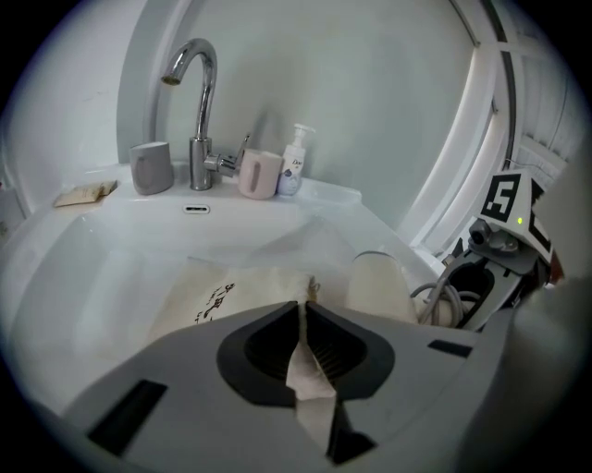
Which has the lower depth value, the soap bottle at 293,162 or the pink cup at 259,174? Tell me briefly.
Going with the pink cup.

Give the depth of the chrome faucet at 200,164 relative to the camera. [centimeters] Roughly is fine. Answer in a sentence.
That's 23 cm.

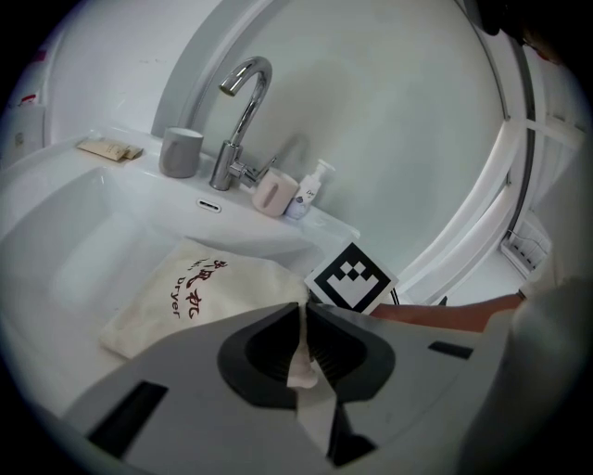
Which has the lower depth value, the small bottle at 312,186 or the grey cup at 180,152? Tell me briefly.
Going with the grey cup.

Give the depth of the faucet at 225,166 relative to the camera. [centimeters] Roughly is fine. Answer in a sentence.
That's 26 cm.

